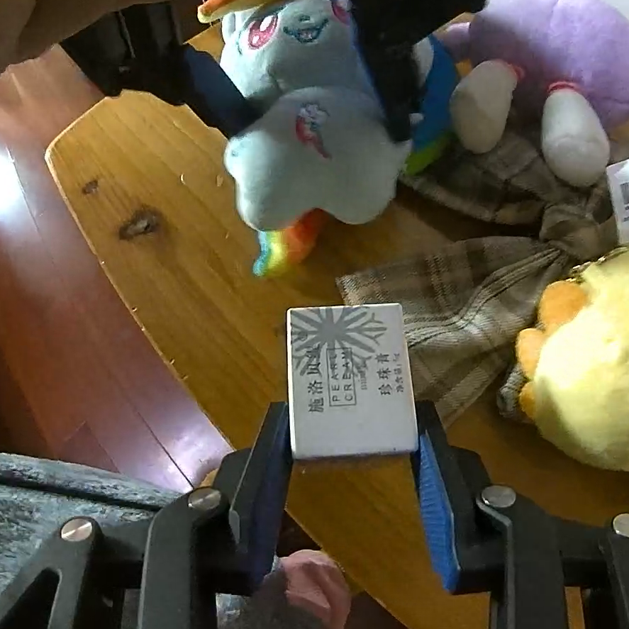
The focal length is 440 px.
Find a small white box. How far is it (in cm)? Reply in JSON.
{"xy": [349, 389], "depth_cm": 10.8}
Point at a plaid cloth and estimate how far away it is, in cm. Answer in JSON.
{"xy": [459, 289], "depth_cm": 20.4}
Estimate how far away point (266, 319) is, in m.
0.21
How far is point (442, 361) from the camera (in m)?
0.19
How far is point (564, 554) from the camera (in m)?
0.06
